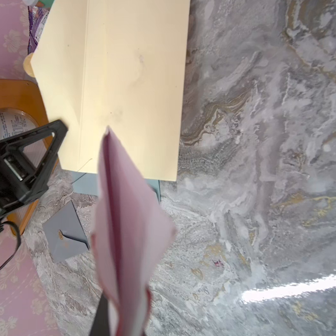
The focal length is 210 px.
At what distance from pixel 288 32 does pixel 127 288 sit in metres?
0.21

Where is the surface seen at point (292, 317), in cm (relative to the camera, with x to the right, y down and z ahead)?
(11.4, 13.5, 24.2)

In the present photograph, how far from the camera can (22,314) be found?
2.100 ft

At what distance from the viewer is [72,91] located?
0.22 m

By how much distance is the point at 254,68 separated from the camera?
21.6 cm

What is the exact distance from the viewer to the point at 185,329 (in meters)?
0.32

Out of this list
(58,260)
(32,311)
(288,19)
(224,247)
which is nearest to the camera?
(288,19)

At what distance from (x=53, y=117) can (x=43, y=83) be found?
0.116 feet

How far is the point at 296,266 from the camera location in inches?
9.09

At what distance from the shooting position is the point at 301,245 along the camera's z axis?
22.6cm

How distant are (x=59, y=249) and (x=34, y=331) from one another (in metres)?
0.39

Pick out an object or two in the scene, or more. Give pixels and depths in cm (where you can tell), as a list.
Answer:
- folded white letter paper (126, 227)
- envelope (123, 69): 22.6 cm

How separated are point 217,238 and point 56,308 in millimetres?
651

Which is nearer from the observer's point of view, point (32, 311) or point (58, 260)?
point (58, 260)

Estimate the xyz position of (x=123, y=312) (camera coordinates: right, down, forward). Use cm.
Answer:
(-1.5, 4.5, 7.0)

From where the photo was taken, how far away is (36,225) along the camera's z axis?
0.60 m

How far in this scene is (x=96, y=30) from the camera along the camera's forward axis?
21.8cm

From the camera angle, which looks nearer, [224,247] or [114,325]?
[114,325]
